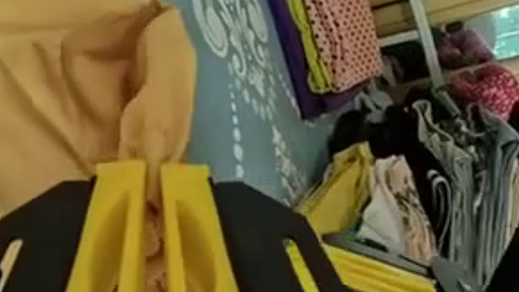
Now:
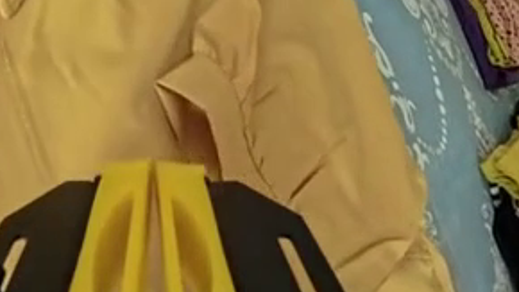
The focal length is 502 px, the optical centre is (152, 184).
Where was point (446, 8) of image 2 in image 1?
[266, 31]
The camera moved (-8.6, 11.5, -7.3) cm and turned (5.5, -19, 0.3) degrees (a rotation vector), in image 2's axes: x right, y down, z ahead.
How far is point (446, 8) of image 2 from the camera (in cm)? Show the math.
Same point in image 1: (266, 31)
Lens distortion: too large to triangulate
Depth by eye ~ 65.3 cm
